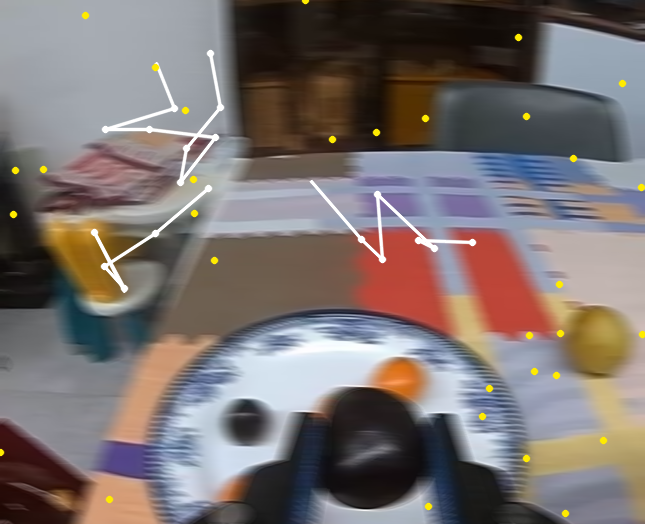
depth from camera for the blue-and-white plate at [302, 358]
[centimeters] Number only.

32.0

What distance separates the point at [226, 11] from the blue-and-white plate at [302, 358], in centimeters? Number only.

111.5

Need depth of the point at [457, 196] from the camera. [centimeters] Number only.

55.2

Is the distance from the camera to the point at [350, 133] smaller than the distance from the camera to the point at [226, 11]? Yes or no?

no

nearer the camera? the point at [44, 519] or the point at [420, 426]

point at [420, 426]

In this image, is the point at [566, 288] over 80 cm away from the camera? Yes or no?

no

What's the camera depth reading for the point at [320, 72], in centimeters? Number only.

133.4

